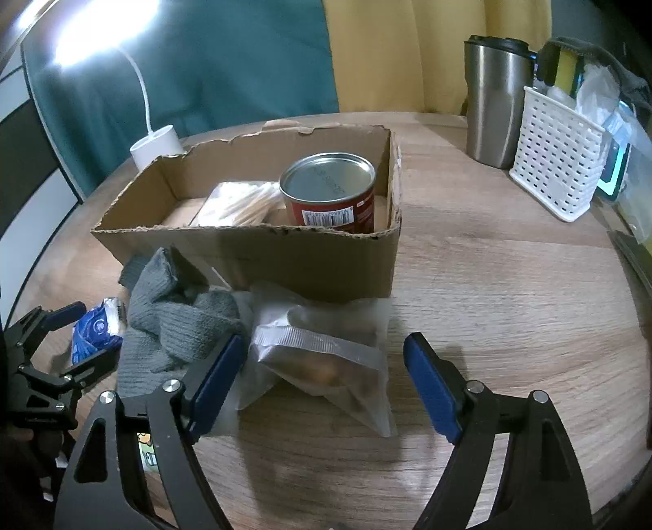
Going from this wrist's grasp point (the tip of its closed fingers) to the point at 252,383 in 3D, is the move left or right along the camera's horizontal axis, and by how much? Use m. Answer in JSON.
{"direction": "left", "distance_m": 0.034}

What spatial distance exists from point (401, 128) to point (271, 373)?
0.378m

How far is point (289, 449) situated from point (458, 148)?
36.8cm

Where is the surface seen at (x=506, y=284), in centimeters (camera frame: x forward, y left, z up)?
(14.5, -13.2, -1.3)

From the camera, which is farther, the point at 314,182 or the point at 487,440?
the point at 314,182

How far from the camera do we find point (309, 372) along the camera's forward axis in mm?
98

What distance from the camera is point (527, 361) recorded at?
0.358 feet

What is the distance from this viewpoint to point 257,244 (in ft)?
0.396

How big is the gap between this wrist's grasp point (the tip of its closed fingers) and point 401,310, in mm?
52

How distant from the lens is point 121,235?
0.472 feet

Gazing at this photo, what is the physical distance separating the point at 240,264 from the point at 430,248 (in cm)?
13.5

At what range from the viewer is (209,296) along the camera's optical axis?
12.7 cm

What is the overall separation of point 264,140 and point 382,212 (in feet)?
0.396

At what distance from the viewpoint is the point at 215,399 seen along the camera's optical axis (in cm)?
7.5

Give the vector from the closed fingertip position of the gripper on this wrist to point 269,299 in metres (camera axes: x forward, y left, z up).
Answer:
(0.001, 0.030, 0.019)

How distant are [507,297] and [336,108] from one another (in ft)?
1.451

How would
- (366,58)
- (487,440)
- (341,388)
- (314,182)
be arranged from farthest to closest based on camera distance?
(366,58) > (314,182) > (341,388) > (487,440)

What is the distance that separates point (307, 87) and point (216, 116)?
0.704ft

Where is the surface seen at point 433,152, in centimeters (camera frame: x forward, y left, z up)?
(27.5, -14.1, 14.7)

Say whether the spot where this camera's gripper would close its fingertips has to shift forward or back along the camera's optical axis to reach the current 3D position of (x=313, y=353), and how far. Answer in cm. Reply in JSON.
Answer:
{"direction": "back", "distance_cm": 3.3}

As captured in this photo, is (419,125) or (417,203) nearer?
(417,203)

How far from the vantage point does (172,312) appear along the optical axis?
11.6 centimetres

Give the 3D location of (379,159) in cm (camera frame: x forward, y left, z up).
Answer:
(19.0, -4.7, 8.9)

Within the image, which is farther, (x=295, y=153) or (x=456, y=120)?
(x=456, y=120)

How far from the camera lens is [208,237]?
0.124m

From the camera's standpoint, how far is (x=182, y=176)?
240 mm

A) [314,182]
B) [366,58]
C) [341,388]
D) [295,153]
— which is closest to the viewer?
[341,388]
